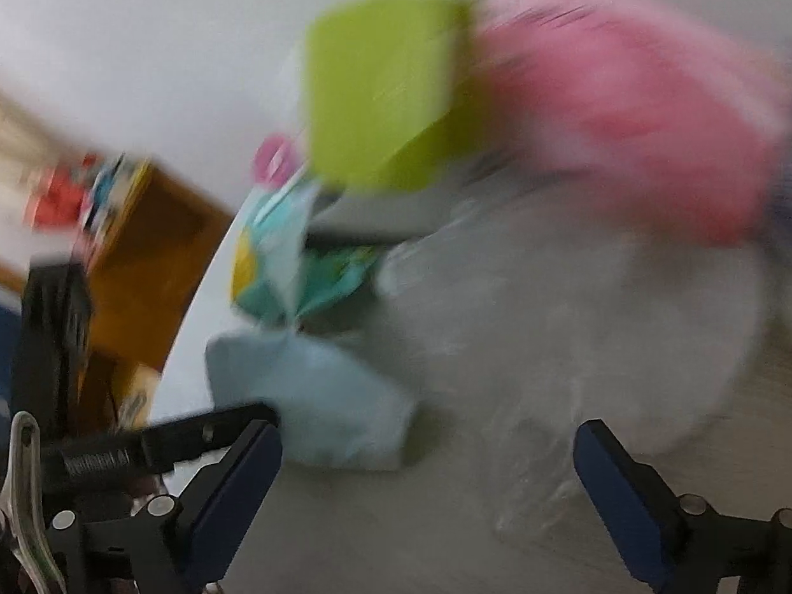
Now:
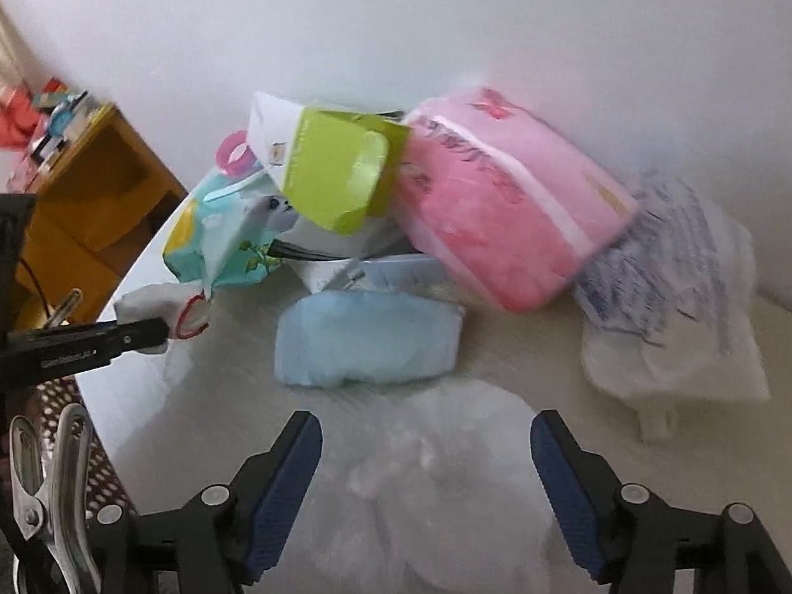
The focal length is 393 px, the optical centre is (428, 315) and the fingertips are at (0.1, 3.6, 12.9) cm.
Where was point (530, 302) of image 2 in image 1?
[739, 219]
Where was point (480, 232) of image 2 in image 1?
[639, 112]
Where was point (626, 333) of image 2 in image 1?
out of view
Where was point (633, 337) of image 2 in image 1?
out of view
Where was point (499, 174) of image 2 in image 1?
[629, 32]
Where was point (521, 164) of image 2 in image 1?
[650, 23]
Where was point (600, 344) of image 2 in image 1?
out of view
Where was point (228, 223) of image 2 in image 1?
[290, 236]
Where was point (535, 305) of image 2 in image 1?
[746, 225]
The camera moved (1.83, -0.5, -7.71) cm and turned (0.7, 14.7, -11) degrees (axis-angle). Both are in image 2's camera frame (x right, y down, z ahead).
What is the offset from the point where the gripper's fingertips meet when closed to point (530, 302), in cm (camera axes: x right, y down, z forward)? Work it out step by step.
Match in image 1: (739, 219)
Lens distortion: too large to triangulate
Depth by eye ≈ 18.7 cm
Right of the camera = (x − centre x) × depth ÷ focal length = (530 − 428) × 18.7 ÷ 393 = 4.9 cm
Down from the camera = (y − centre y) × depth ÷ focal length = (302 − 315) × 18.7 ÷ 393 = -0.6 cm
From the fingertips = (right, down, depth) − fingertips = (4.9, -0.6, 18.7) − (0.1, 3.6, 12.9) = (4.8, -4.2, 5.8) cm
If I closed now, would that point be between the fingertips? no
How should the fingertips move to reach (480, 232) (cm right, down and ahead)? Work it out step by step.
Match in image 1: (639, 112)
Lens distortion: too large to triangulate
Depth by eye ≈ 17.5 cm
Right of the camera = (x − centre x) × depth ÷ focal length = (480 − 428) × 17.5 ÷ 393 = 2.3 cm
Down from the camera = (y − centre y) × depth ÷ focal length = (232 − 315) × 17.5 ÷ 393 = -3.7 cm
From the fingertips = (right, down, depth) − fingertips = (2.3, -3.7, 17.5) − (0.1, 3.6, 12.9) = (2.2, -7.3, 4.6) cm
If I closed now, would that point be between the fingertips? no
